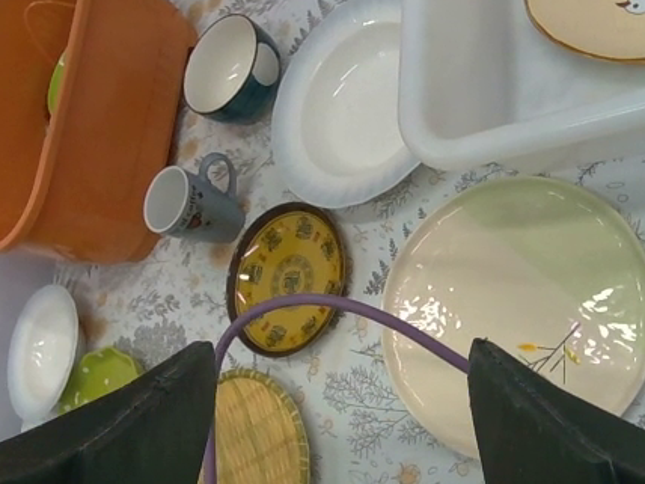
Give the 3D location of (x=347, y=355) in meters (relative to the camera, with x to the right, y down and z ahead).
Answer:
(0.022, 0.100, 0.519)

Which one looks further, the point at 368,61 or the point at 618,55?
the point at 368,61

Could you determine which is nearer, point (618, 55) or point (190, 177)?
point (618, 55)

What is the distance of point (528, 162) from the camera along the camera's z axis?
41.9 centimetres

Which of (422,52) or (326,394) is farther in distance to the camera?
(326,394)

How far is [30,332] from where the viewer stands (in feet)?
2.75

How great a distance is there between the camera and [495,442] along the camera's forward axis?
11.8 centimetres

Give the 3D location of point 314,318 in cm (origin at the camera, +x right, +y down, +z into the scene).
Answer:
(-0.7, 7.1, 54.6)

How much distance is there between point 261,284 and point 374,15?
0.28 m

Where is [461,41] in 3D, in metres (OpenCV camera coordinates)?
(0.099, -0.141, 0.422)

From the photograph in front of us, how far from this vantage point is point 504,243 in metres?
0.44

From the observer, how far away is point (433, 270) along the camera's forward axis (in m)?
0.48

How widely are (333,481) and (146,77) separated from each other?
1.647 ft

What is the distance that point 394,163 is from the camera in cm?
49.4

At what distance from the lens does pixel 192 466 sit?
4.87 inches

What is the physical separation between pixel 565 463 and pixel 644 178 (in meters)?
0.38

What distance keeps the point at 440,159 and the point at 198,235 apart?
1.061 feet

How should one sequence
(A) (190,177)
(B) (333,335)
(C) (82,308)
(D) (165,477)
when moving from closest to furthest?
(D) (165,477) < (B) (333,335) < (A) (190,177) < (C) (82,308)

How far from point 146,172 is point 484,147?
48.3 centimetres

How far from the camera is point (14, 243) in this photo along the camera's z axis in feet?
2.02

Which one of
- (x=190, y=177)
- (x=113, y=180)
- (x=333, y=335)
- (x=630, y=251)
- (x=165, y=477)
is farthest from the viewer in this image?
(x=113, y=180)

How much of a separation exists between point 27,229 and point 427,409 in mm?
436

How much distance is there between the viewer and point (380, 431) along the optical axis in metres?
0.48
